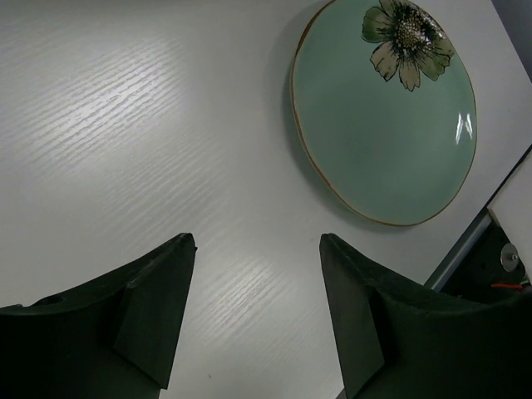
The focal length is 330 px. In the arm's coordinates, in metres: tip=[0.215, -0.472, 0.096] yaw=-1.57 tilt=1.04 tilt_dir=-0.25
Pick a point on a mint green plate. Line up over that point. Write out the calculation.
Mint green plate: at (383, 99)
Where the gripper would land: (213, 239)
Gap right in the image ≈ 0.146 m
Gap up in the image ≈ 0.120 m
Image right, in the arm's axes = (cos(yaw), sin(yaw)) = (cos(-1.57), sin(-1.57)) = (0.001, -1.000)
Image up, in the arm's axes = (-sin(yaw), cos(yaw)) = (1.000, 0.001)
Move = gap right × image right + gap up × image up = 0.146 × (0.001, -1.000) + 0.120 × (1.000, 0.001) = (0.120, -0.146) m
New position = tip + move = (0.215, -0.472) + (0.120, -0.146) = (0.335, -0.618) m
Distance to move = √(0.120² + (-0.146)²) = 0.189 m
Lined up to begin with (within 0.02 m)? 0.189 ≥ 0.02, so no
